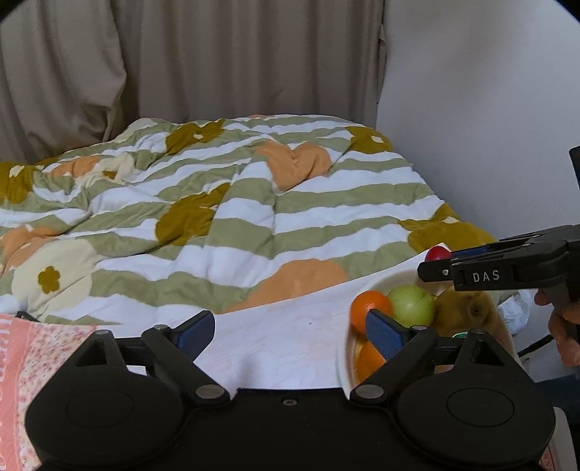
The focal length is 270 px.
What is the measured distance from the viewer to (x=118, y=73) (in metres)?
0.692

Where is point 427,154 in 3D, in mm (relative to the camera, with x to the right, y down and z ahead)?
(524, -375, 890)

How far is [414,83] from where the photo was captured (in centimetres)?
82.2

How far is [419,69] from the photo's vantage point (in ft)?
2.498

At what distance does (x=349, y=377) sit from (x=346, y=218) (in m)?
0.488

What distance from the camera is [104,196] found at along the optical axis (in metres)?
0.615

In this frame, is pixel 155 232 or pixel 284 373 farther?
pixel 155 232

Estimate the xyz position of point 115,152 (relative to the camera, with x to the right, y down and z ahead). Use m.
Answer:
(-0.624, -0.360, 0.776)

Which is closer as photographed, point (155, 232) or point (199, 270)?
point (199, 270)

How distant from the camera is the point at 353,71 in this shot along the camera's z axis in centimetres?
105.3

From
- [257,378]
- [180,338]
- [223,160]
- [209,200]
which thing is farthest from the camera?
[223,160]

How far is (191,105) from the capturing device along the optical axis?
1038mm

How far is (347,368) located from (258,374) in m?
0.079

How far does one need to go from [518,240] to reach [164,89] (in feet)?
4.108

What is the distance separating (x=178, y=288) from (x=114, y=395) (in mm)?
418

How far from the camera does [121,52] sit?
64.8cm

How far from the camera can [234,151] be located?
0.799m

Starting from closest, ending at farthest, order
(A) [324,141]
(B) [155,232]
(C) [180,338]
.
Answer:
(C) [180,338]
(B) [155,232]
(A) [324,141]

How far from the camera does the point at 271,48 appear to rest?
0.909m

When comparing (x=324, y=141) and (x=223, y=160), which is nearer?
(x=223, y=160)

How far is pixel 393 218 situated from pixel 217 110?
3.080 feet

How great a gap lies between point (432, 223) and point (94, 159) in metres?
1.040

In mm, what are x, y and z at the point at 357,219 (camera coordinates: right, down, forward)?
(160, -80, 625)
